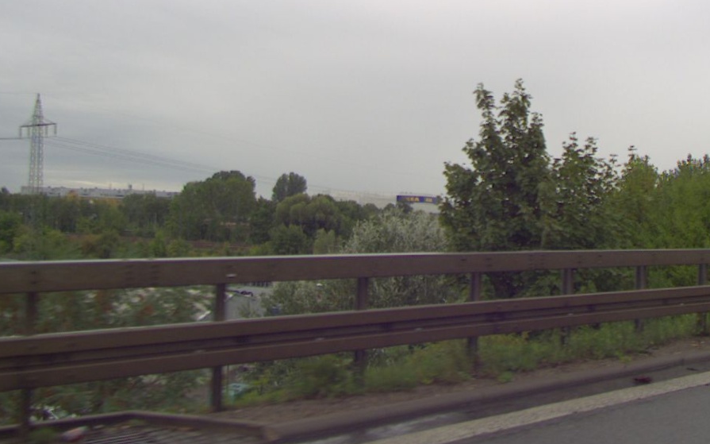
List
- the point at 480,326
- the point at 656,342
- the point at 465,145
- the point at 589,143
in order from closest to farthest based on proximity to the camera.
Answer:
the point at 480,326 < the point at 656,342 < the point at 589,143 < the point at 465,145

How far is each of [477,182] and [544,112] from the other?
1.91m

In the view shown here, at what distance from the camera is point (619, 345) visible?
8373 mm

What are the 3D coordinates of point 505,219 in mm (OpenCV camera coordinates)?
(2793, -43, 14283)

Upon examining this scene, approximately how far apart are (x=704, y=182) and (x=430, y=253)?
1244cm

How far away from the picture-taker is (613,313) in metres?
8.06

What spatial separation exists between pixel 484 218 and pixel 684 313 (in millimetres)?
5790

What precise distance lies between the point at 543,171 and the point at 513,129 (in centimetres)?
127

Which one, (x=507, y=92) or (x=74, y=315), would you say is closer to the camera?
(x=74, y=315)

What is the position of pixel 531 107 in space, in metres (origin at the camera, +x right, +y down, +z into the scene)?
(3.47, -2.15, 15.11)

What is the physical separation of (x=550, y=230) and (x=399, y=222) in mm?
33743

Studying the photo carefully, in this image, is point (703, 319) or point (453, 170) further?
point (453, 170)

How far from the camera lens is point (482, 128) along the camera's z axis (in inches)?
580

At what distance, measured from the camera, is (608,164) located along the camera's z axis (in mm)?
14425

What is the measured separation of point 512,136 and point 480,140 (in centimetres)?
64

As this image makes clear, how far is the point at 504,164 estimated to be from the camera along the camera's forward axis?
14833 millimetres

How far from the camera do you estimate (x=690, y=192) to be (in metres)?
16.4

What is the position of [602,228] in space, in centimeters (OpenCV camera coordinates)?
(461, 12, 1428)

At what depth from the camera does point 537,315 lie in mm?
7401

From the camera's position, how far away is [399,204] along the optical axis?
46571mm

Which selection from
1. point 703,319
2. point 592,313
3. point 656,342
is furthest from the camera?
point 703,319

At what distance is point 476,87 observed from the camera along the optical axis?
15.3 meters

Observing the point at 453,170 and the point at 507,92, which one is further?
the point at 453,170
